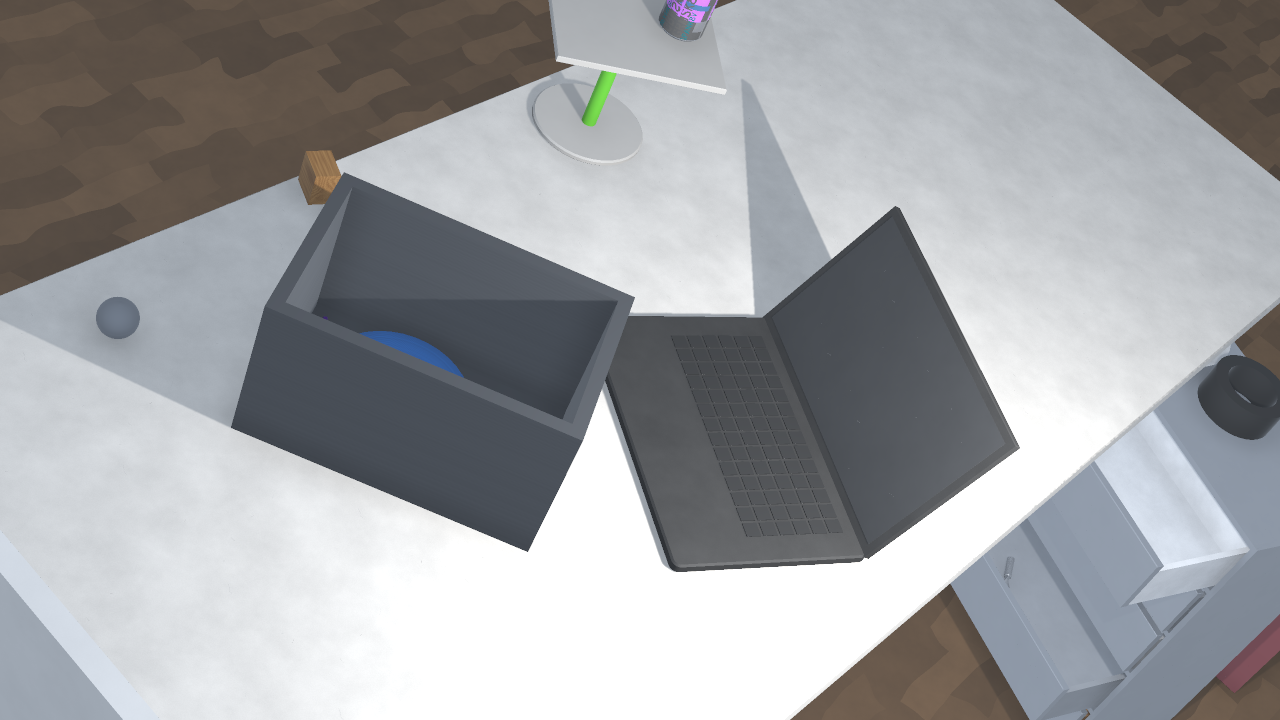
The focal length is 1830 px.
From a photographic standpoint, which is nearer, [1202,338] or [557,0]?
[557,0]

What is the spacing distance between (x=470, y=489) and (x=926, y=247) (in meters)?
0.794

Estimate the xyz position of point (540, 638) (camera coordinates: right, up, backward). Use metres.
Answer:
(-0.090, -0.253, -1.661)

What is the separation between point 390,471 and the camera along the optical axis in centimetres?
169.1

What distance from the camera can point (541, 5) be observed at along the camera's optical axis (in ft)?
11.670

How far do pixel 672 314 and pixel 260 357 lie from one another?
1.746 feet

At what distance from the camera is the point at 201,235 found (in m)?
1.849

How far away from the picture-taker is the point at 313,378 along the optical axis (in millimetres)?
1631

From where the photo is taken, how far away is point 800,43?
243.8 cm

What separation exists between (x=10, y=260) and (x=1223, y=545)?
1.785 meters

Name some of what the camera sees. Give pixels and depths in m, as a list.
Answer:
- block (318, 176): 1.901 m
- laptop (808, 415): 1.949 m

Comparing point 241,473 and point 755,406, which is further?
point 755,406

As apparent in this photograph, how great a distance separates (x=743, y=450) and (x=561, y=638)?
323 mm

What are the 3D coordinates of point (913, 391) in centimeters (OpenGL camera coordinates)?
(27.8, -3.2, -186.1)

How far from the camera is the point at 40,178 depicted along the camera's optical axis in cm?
282.5

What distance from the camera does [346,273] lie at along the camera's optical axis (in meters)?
1.796

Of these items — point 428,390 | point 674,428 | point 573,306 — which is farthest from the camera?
point 674,428

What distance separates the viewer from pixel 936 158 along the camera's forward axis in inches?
93.22
